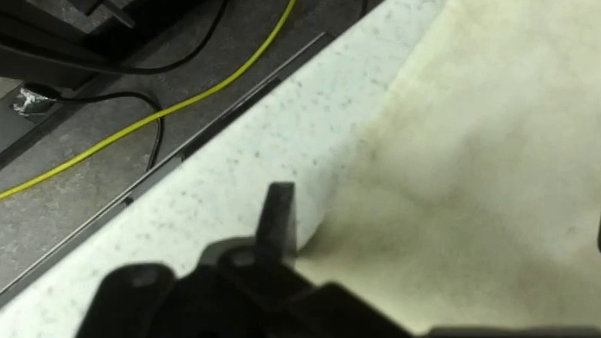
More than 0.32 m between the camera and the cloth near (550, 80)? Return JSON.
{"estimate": false}
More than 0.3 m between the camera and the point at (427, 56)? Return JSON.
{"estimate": false}
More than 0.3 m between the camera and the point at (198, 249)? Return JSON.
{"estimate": false}
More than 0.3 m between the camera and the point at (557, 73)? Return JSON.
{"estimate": false}
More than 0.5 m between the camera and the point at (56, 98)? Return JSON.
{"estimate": true}
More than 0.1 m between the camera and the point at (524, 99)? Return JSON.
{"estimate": true}
